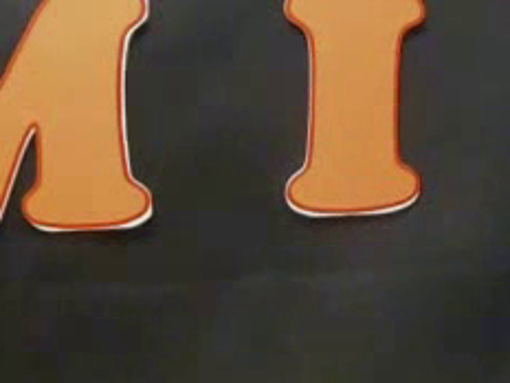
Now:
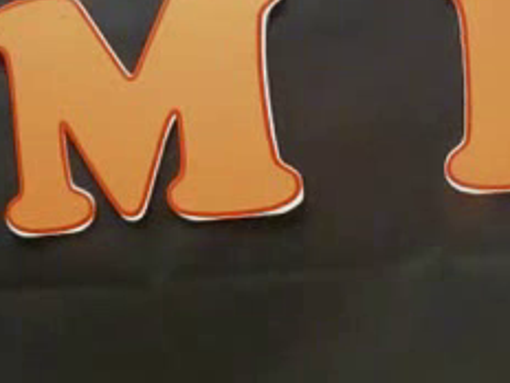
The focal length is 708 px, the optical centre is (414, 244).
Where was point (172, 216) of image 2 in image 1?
[25, 226]
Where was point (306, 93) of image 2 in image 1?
[160, 114]
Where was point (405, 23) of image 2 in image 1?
[259, 51]
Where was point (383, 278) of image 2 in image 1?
[220, 292]
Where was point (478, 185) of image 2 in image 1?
[315, 209]
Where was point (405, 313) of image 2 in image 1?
[240, 326]
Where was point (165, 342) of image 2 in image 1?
[13, 348]
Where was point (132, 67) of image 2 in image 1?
out of view
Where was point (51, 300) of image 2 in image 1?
out of view
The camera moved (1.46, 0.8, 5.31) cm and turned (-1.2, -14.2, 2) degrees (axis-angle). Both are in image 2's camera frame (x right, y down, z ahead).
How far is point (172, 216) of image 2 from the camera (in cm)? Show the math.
Match in image 1: (25, 226)
Lens distortion: too large to triangulate
Depth by eye: about 76.3 cm
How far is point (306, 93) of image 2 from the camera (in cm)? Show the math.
Match in image 1: (160, 114)
Lens distortion: too large to triangulate
Depth by eye: about 73.7 cm
